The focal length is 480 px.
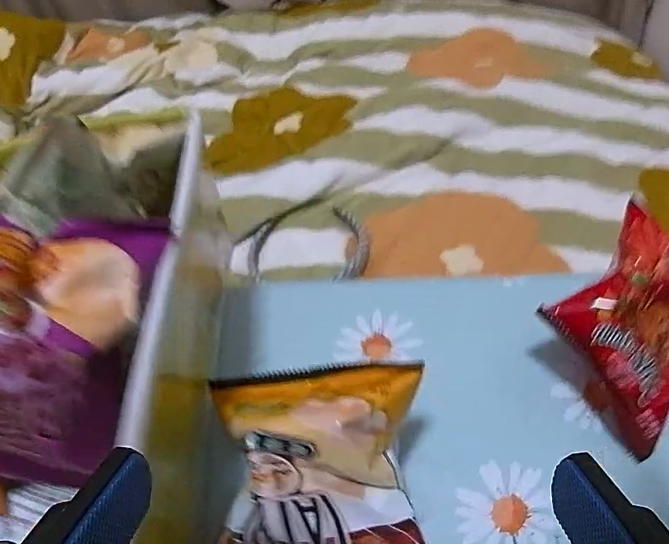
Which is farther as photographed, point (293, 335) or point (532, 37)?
point (532, 37)

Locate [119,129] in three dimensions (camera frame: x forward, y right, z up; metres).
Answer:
(0.269, -0.134, 0.092)

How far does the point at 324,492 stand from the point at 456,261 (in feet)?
1.388

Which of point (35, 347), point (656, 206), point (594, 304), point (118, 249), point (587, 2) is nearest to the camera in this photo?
point (35, 347)

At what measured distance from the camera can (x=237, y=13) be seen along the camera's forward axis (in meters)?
1.063

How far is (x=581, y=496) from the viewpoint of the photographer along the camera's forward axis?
85 millimetres

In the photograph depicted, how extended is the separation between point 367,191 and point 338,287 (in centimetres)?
34.4

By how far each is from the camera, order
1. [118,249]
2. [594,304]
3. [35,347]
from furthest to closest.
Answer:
[594,304]
[118,249]
[35,347]

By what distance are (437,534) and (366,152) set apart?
55.8 cm

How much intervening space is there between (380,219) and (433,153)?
15.9cm

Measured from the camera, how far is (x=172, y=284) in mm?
206

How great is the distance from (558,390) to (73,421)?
28.2cm

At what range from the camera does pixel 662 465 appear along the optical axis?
0.250 metres

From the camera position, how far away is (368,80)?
823mm

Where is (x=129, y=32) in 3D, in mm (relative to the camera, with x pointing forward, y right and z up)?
(1003, -507, 605)

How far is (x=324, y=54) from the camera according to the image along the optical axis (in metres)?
0.904

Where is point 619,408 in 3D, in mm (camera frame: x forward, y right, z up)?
(242, 172, -79)

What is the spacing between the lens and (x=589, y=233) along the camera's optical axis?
0.584m

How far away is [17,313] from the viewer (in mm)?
141

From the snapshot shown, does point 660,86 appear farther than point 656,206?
Yes

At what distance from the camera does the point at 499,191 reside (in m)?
0.637

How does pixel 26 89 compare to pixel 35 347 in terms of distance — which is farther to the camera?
pixel 26 89

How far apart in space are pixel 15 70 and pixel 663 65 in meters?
1.682
